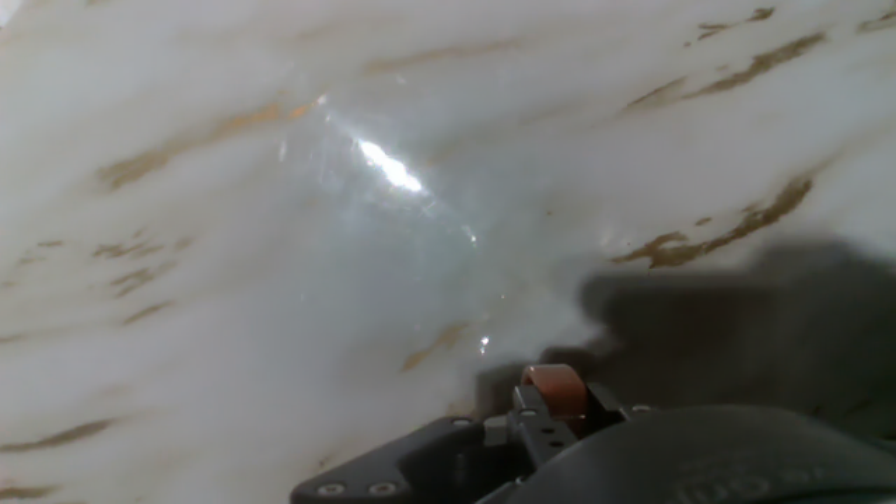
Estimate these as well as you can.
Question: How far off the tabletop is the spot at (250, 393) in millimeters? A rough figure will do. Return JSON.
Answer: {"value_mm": 0}

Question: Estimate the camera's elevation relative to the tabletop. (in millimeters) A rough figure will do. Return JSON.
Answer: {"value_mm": 337}

